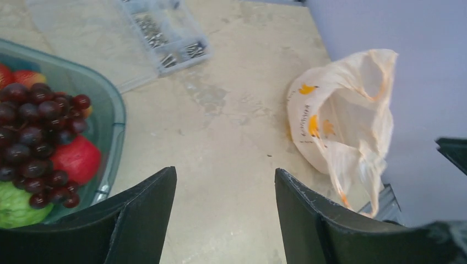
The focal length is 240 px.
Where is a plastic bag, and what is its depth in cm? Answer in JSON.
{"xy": [341, 123], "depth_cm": 77.6}
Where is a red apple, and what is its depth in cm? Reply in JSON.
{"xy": [75, 159], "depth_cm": 31.2}
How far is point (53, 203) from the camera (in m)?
0.279
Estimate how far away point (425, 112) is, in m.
0.687
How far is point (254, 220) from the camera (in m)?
0.515
